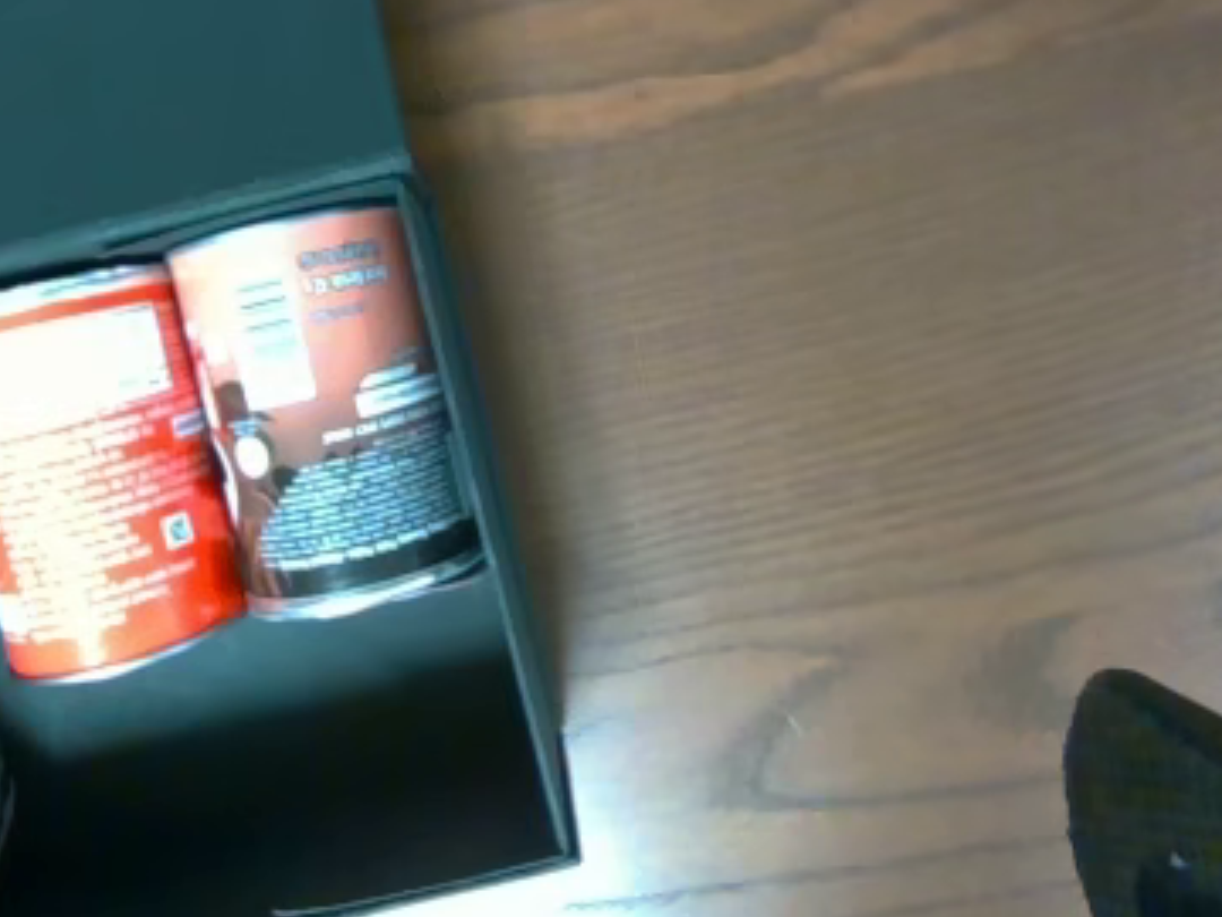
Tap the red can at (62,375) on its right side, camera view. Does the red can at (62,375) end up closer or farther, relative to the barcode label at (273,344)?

farther

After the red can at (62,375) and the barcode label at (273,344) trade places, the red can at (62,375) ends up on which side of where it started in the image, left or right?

right

